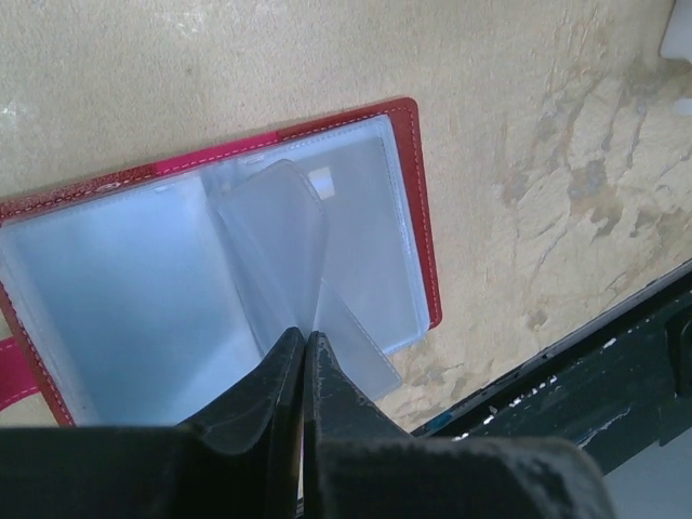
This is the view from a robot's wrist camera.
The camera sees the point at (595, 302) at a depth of 27 cm.
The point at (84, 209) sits 15 cm from the camera.
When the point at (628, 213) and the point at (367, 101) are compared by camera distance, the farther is the point at (628, 213).
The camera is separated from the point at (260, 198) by 16 cm.
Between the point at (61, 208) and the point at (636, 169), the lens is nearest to the point at (61, 208).
